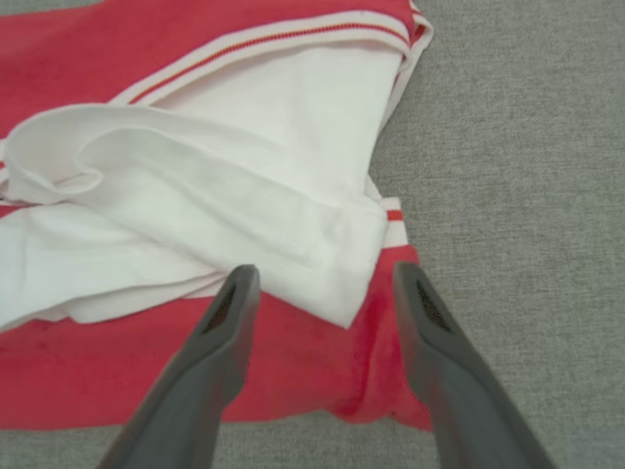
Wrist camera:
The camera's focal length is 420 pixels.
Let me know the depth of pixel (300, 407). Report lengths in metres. 0.130
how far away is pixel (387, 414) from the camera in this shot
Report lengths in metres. 0.131
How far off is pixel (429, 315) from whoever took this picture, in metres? 0.087
